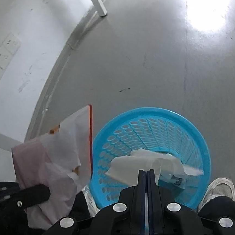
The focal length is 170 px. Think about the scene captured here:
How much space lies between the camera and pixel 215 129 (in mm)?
517

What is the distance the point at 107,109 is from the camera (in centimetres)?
72.0

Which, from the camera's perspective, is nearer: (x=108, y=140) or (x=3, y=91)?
(x=108, y=140)

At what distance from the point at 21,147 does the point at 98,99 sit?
0.61 m

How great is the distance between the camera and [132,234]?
0.204 feet

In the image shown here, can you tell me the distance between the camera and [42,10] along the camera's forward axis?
74.2cm

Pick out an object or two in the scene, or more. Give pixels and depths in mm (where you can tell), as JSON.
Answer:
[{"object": "bag", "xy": [61, 158], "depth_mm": 184}, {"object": "thin white tissue", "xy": [140, 166]}, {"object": "basket", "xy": [151, 152]}]

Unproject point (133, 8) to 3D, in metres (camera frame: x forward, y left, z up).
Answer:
(1.043, -0.085, 0.802)

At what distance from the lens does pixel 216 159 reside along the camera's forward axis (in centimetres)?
47.7

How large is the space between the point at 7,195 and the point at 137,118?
322 millimetres

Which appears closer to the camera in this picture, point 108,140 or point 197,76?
point 108,140

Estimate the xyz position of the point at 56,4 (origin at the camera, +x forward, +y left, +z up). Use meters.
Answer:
(0.822, 0.406, 0.706)

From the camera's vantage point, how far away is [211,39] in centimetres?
69.0

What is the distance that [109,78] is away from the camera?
79.3 centimetres

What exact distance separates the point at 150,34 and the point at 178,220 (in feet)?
3.11

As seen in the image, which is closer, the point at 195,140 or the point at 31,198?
the point at 31,198

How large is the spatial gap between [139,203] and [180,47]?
810 mm

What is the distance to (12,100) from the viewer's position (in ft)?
2.26
